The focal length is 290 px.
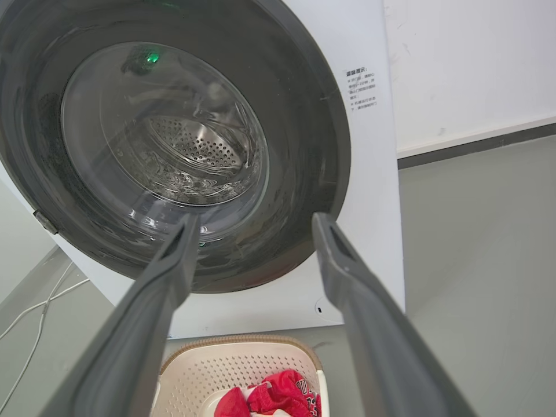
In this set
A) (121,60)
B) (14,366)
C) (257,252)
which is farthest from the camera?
(14,366)

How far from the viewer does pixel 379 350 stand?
0.232ft

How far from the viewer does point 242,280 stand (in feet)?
1.57

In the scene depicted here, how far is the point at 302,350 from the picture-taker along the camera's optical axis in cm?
47.8

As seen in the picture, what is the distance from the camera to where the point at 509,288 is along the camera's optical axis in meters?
0.61

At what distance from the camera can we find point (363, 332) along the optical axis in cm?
7.7

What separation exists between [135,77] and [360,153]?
31.3 centimetres

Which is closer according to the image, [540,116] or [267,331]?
[267,331]

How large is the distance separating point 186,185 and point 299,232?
214mm

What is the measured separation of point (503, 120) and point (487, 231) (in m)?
0.44

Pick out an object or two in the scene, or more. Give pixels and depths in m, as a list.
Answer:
- dark skirting board (479, 145): 1.001 m
- printed notice (360, 86): 0.337 m

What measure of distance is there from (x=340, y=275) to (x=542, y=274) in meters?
0.74

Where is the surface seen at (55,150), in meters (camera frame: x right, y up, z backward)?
(-0.327, 0.085, -0.389)

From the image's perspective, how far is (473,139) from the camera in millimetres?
987

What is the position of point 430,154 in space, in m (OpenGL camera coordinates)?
(0.523, 0.188, -1.030)

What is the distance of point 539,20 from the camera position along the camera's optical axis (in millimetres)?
771

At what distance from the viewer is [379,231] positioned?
1.531 feet

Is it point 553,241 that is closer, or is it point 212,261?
point 212,261
